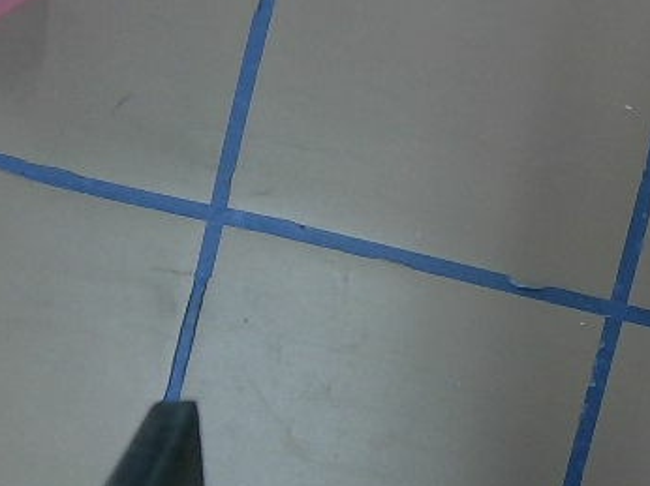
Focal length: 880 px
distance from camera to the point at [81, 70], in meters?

around 0.53 m

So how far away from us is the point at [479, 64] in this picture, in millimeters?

around 498 mm

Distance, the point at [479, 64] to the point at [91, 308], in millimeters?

around 270 mm

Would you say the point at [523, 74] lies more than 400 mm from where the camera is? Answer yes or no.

yes

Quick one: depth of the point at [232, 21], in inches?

around 20 in

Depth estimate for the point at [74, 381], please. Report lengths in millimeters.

around 538 mm

